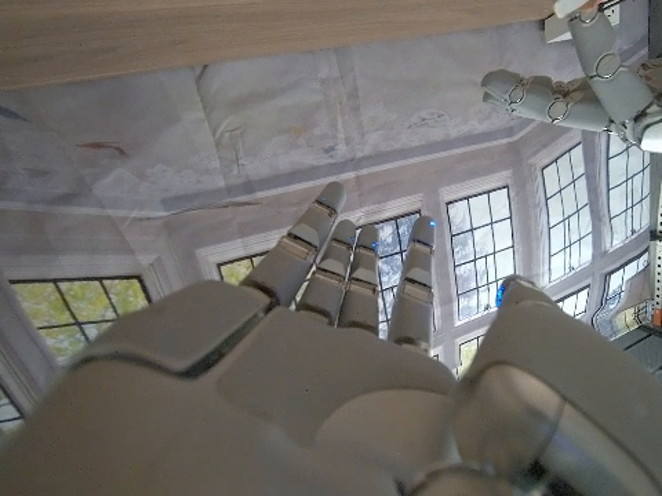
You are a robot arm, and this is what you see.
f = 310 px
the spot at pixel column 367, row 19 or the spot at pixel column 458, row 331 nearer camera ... the spot at pixel column 367, row 19
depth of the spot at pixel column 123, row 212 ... 54 cm
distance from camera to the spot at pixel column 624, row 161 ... 71 cm
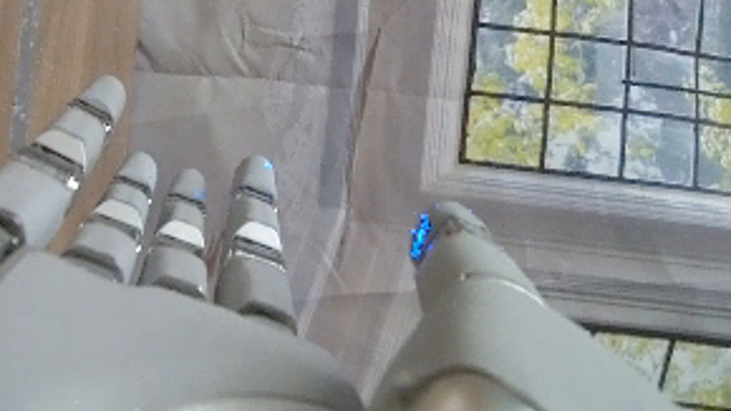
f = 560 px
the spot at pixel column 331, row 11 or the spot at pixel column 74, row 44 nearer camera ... the spot at pixel column 74, row 44
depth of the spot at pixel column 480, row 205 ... 52 cm
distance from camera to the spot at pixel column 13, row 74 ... 19 cm
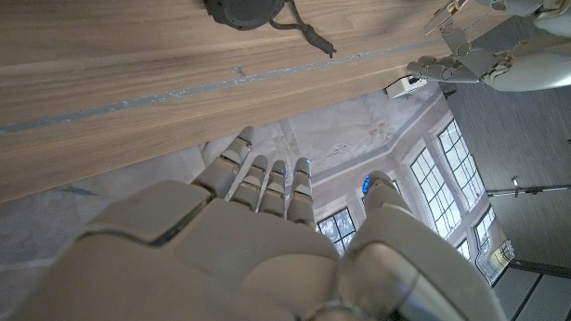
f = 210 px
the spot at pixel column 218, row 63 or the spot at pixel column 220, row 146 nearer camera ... the spot at pixel column 218, row 63
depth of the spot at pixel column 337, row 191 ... 63 cm
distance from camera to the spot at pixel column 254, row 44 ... 25 cm
